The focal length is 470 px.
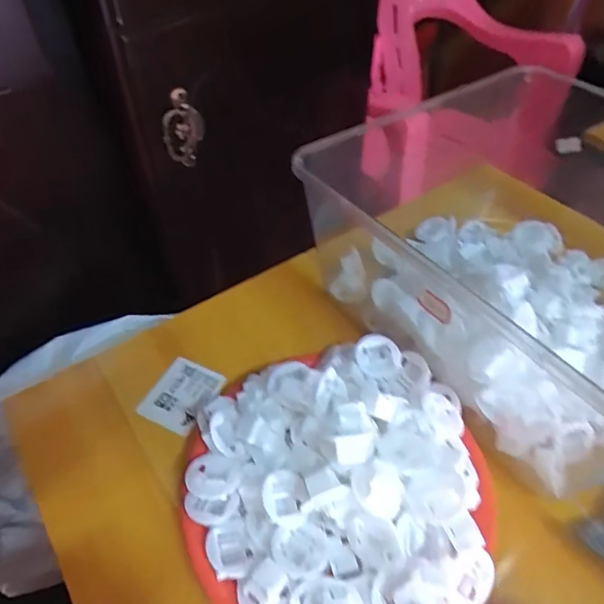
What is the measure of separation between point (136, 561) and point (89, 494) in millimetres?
57

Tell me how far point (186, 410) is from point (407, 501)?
18.4cm

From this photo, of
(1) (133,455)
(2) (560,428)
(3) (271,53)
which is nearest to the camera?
(2) (560,428)

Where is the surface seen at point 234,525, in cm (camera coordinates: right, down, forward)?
(-4.1, 13.5, 28.2)

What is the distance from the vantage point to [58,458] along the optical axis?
350 mm

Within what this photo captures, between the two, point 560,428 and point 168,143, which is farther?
point 168,143

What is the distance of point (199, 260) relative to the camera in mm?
937

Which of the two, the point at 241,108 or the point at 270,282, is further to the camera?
the point at 241,108

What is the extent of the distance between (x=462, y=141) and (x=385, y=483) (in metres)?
0.969

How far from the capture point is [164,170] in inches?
29.77

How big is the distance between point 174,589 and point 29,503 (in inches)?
14.36

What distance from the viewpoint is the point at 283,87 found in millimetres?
672

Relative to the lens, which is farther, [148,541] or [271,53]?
[271,53]

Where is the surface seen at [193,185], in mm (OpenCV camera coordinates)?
(-187, -201, 809)

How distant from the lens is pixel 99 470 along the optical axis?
343 mm

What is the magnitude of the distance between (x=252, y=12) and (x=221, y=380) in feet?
1.341

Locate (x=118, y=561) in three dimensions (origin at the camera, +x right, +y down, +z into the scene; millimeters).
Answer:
(-122, 173, 312)

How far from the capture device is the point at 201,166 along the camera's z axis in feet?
2.547

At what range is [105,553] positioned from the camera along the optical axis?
1.019 ft

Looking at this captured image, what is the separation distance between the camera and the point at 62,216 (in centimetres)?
75.4

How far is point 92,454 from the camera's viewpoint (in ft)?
1.156

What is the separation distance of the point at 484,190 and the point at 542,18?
1.311m

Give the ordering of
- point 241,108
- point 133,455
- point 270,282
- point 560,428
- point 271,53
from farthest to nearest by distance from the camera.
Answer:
point 241,108 > point 271,53 > point 270,282 > point 133,455 > point 560,428
